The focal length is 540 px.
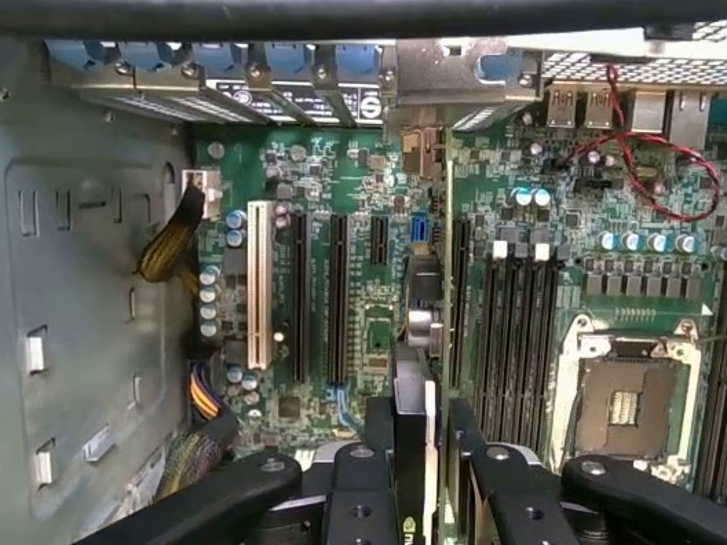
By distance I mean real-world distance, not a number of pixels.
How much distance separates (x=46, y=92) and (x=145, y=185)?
0.078m

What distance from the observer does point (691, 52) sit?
0.121m

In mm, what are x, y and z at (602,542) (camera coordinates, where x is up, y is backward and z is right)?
(-49, -96, 43)

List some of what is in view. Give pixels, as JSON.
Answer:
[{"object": "thick black cable", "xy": [349, 3]}]

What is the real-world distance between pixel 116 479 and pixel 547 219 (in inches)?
9.12

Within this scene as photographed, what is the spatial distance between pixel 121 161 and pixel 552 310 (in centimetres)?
21.3

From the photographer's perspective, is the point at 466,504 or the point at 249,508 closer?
the point at 249,508

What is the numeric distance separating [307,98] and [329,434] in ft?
0.610

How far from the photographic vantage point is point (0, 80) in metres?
0.146

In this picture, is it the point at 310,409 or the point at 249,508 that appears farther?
the point at 310,409

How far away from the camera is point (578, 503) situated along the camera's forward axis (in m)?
0.099

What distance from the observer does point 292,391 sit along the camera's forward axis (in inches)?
11.66

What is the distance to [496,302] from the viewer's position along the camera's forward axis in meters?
0.280

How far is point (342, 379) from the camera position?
285 millimetres

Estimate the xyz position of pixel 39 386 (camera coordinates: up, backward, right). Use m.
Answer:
(-0.036, -0.171, -0.102)

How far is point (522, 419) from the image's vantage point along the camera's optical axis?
290mm

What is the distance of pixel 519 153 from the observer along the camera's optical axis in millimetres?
271

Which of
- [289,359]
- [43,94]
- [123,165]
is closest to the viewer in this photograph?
[43,94]
